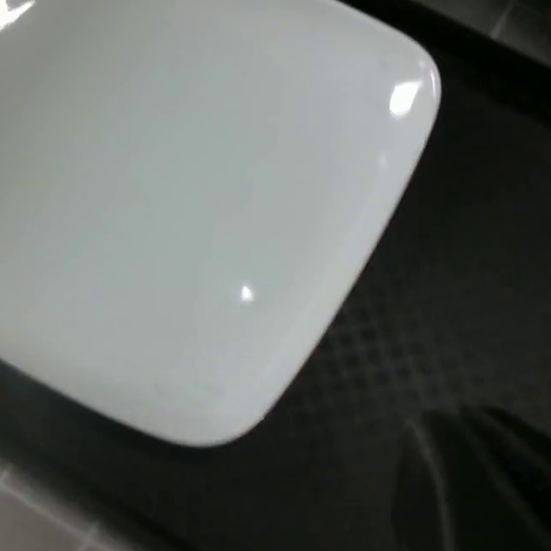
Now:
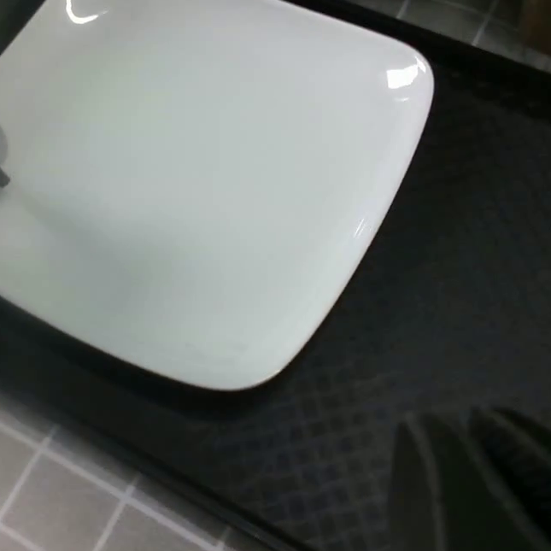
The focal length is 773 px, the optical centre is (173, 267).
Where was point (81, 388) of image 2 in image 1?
[42, 420]
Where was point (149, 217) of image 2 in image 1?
[121, 224]
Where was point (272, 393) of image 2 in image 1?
[247, 434]
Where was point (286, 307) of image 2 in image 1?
[266, 341]
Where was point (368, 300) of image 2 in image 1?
[354, 332]
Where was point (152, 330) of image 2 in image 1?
[120, 357]
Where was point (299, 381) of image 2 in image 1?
[275, 421]
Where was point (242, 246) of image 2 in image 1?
[221, 264]
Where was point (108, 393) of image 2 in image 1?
[71, 427]
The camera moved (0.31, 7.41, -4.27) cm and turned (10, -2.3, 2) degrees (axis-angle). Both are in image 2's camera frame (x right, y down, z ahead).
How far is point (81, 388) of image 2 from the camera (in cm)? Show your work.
Match in image 1: (42, 420)
Lens distortion: small
Corrected for the turn = (42, 420) rotated by (-10, 2.3, -2) degrees = (76, 570)
Disparity in y = 570 − 388 = 182 px
Pixels from centre = 570 − 267 = 303 px
Depth = (focal length × move down − pixels from centre × move ahead) ÷ disparity = (773 × 7.41 − 303 × (-4.27)) ÷ 182 = (5727.93 − (-1293.81)) ÷ 182 = 7021.74 ÷ 182 = 38.6 cm
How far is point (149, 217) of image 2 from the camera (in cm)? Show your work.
Match in image 1: (121, 224)
Lens distortion: small
Corrected for the turn = (121, 224) rotated by (-10, 2.3, -2) degrees = (153, 361)
Disparity in y = 361 − 217 = 144 px
Pixels from centre = 361 − 267 = 94 px
Depth = (focal length × move down − pixels from centre × move ahead) ÷ disparity = (773 × 7.41 − 94 × (-4.27)) ÷ 144 = (5727.93 − (-401.38)) ÷ 144 = 6129.31 ÷ 144 = 42.6 cm
